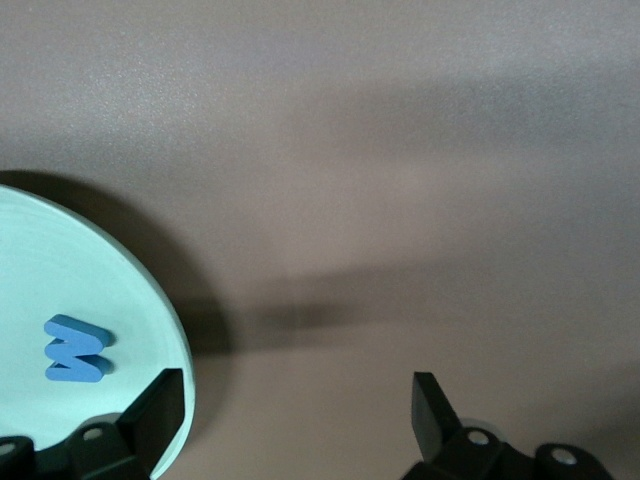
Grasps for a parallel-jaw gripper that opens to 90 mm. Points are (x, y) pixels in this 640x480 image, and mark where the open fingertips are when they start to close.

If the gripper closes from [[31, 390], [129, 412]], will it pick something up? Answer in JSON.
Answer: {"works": false, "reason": "misses"}

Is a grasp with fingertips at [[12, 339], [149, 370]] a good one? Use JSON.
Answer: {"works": true}

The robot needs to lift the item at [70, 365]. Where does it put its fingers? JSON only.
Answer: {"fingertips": [[33, 340], [128, 359]]}

